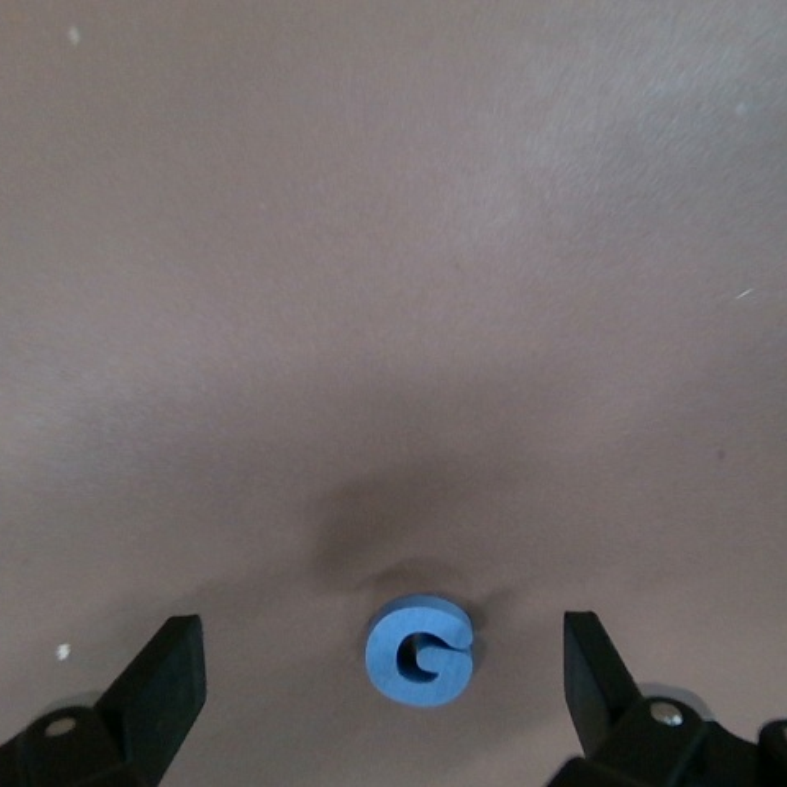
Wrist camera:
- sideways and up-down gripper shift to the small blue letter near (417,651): right 0.01 metres, then down 0.02 metres
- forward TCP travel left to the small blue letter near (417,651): 0.02 metres
